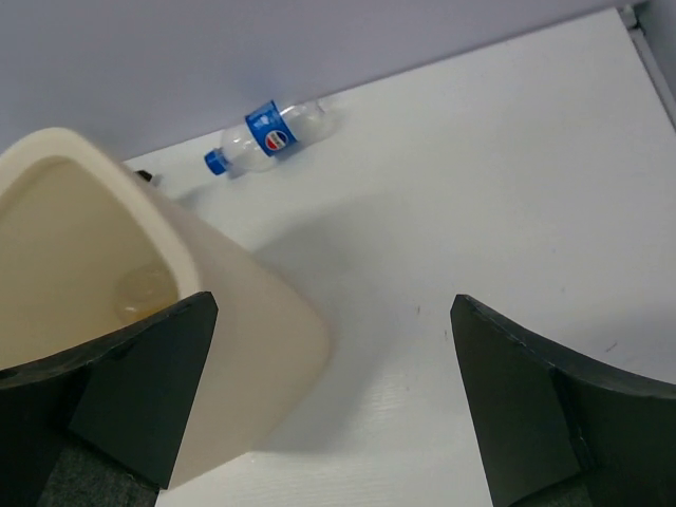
Query: Give me the direct distance from the surface at [250, 186] to the surface at [115, 194]. Measure in mm.
Result: 305
Query: For this image, determine the depth of the surface at [11, 246]. Measure in mm.
Result: 294
Query: What's the depth to the surface at [5, 271] (mm)?
Result: 301
Query: Okay, how far behind the surface at [115, 194] does the surface at [250, 186] sit (mm)?
Result: 300
Query: Could you work out the distance between the surface at [78, 32] and the surface at [541, 217] (mm)?
Result: 497
Query: Determine whether the surface at [78, 32] is positioned at a distance of less than 860 mm from the camera. Reply YES or NO.
Result: YES
